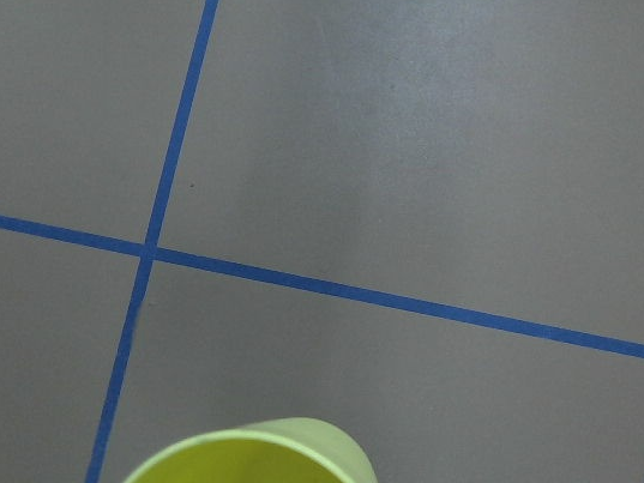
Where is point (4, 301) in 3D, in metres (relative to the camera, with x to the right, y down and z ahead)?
(-0.240, 0.045, 0.425)

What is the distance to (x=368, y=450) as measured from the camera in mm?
403

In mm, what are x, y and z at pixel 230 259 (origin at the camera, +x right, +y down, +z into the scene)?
(-69, 14, 423)

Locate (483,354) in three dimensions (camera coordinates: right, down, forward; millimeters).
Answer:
(121, 84, 408)

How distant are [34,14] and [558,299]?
46.7cm

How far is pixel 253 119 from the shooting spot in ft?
1.429

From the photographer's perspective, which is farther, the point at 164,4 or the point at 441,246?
the point at 164,4

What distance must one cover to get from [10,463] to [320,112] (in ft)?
1.151

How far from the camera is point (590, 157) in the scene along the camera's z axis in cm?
42.3

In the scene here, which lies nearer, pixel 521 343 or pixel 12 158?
pixel 521 343

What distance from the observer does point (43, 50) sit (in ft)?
1.467

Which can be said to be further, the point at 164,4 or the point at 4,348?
the point at 164,4

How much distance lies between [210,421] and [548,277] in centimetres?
27.5

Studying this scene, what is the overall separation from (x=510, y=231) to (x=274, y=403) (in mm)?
220

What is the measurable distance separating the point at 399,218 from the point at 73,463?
0.303 metres

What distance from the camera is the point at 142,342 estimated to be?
1.373 ft

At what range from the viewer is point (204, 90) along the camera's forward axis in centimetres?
44.0

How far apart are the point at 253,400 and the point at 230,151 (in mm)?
191

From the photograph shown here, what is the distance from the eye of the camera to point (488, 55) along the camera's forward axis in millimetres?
435

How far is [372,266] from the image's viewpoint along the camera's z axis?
0.419 metres

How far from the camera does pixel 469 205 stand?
422 millimetres
